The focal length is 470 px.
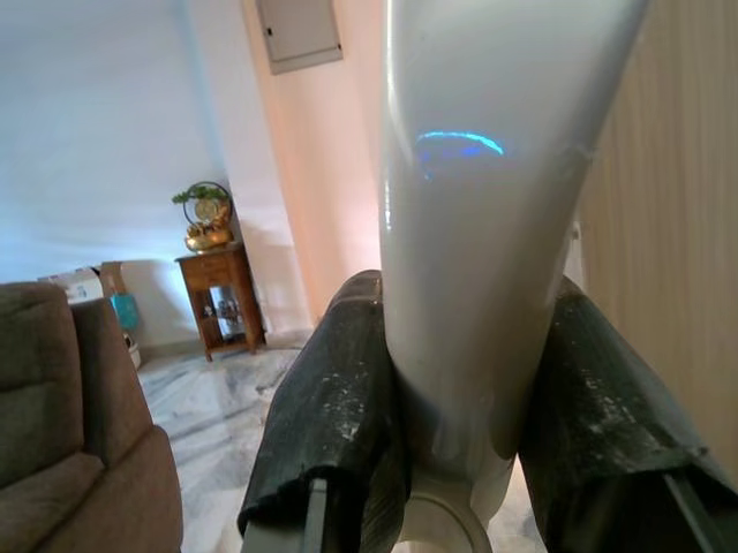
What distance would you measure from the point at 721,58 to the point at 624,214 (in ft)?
1.039

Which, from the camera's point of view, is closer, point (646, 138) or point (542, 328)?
point (542, 328)

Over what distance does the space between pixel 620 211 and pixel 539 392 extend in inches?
40.38

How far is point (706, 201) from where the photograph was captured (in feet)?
3.053

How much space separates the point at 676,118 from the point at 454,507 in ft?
3.496

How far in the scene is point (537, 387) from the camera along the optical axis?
63 mm

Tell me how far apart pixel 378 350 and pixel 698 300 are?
3.778 feet

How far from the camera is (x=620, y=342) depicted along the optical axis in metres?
0.062

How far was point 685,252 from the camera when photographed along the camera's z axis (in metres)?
0.960

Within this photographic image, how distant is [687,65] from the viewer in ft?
2.886

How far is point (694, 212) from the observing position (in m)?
0.939

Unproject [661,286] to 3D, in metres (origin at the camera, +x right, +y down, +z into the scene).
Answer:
(0.614, 0.033, 0.984)

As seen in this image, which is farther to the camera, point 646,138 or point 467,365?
point 646,138

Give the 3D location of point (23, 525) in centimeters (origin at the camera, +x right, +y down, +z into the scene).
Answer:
(-62.8, 46.6, 86.3)

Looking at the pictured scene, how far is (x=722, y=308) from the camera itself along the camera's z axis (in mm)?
982

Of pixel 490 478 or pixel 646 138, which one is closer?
pixel 490 478

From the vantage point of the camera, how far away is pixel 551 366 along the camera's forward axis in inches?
2.42

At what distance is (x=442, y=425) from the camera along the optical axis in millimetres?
63

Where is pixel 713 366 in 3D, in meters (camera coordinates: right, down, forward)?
(0.748, 0.209, 1.019)

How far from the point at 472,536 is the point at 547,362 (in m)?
0.029

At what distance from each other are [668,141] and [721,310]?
1.237 feet
